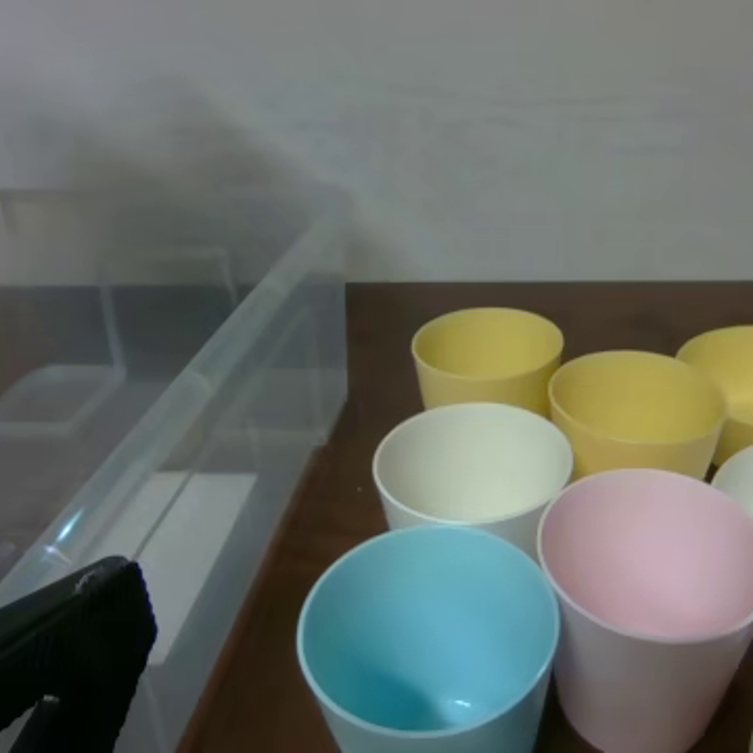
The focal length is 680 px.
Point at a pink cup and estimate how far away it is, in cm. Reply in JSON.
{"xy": [659, 563], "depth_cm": 26.0}
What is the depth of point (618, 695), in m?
0.212
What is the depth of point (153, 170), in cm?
59.0
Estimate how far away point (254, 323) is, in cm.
26.6
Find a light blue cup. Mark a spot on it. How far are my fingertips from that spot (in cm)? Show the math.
Where the fingertips would meet: at (463, 623), depth ≈ 9.5 cm
Light blue cup: at (431, 607), depth ≈ 24.4 cm
Forward = object depth − fingertip depth = 24.4 − 9.5 = 14.9 cm
Right of the fingertips ≈ -1.1 cm
Down from the fingertips ≈ 4.9 cm
Distance = √(forward² + right² + down²) = √(14.9² + (-1.1)² + 4.9²) = 15.7 cm
